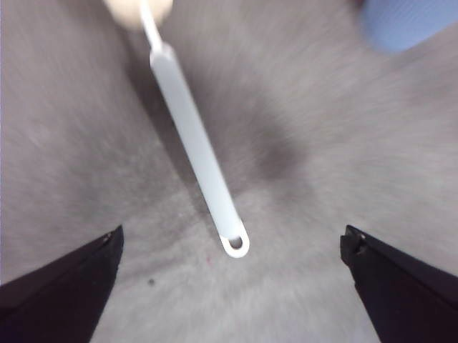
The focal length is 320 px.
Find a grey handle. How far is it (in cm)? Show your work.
Location: (194, 143)
Edge pixels: (178, 134), (203, 124)
Apparent size = sqrt((203 - 178)^2 + (134 - 124)^2) = 27 px
Real size: about 2.1 cm
Depth = focal length * real size / apparent size = 320 * 2.1 / 27 = 24.9 cm
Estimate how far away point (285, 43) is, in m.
0.282
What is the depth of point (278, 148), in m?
0.263
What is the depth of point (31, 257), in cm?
23.2
